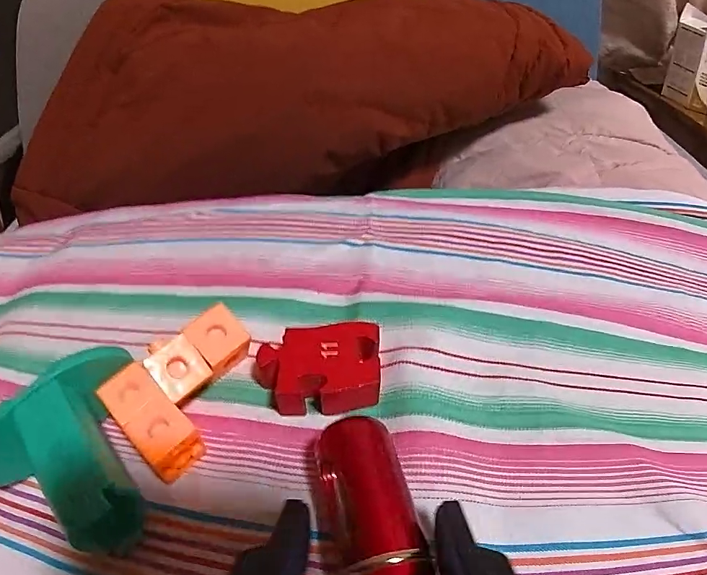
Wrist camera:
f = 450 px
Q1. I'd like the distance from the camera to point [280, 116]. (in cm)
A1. About 32.3 centimetres.

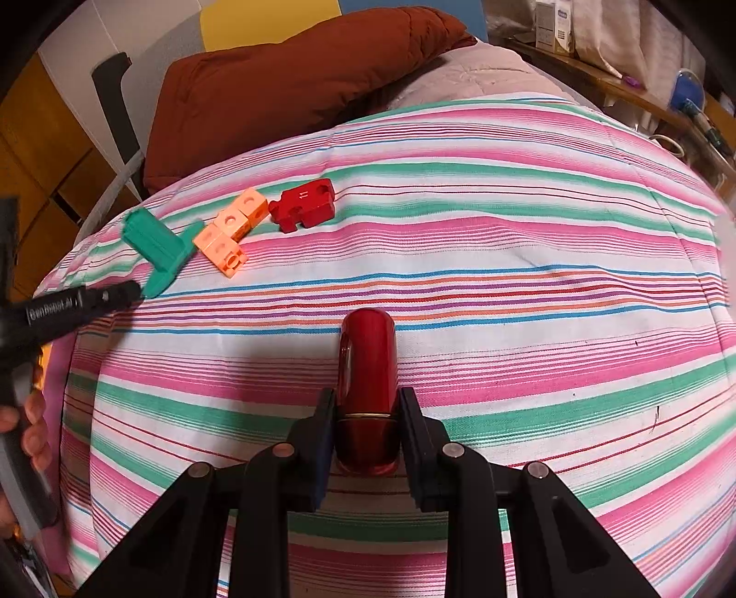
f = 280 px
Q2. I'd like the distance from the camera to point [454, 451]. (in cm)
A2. About 7.7 centimetres.

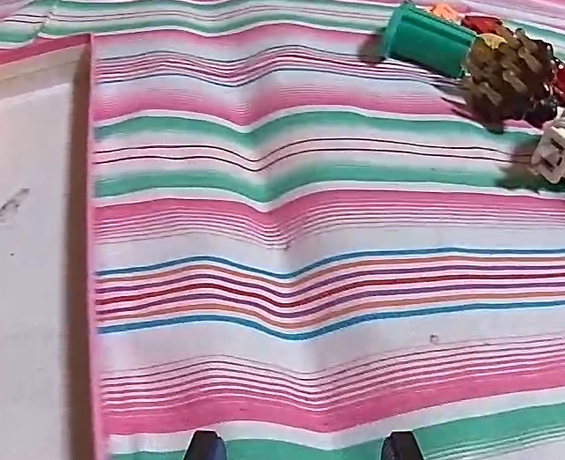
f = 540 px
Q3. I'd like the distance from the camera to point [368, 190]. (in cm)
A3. About 25.0 centimetres.

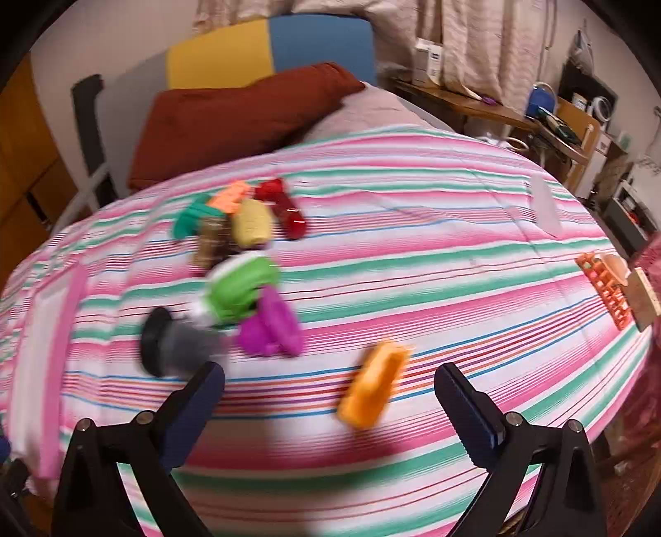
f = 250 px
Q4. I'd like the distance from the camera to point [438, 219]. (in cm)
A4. About 28.7 centimetres.

